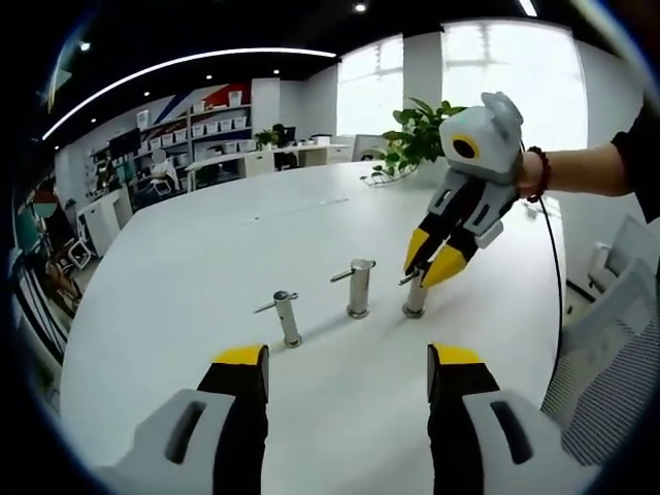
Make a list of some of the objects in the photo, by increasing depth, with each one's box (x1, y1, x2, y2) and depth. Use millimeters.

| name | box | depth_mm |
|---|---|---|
| green potted plant | [371, 98, 466, 182] | 698 |
| white cabinet | [240, 152, 274, 177] | 2559 |
| white desk | [186, 144, 351, 192] | 2564 |
| green potted plant | [255, 129, 277, 150] | 2865 |
| white storage bin | [192, 125, 204, 137] | 3398 |
| white storage bin | [228, 91, 242, 107] | 3585 |
| white storage bin | [220, 119, 232, 132] | 3719 |
| white storage bin | [233, 117, 248, 129] | 3910 |
| white storage bin | [223, 141, 237, 154] | 3972 |
| white storage bin | [238, 139, 255, 153] | 4087 |

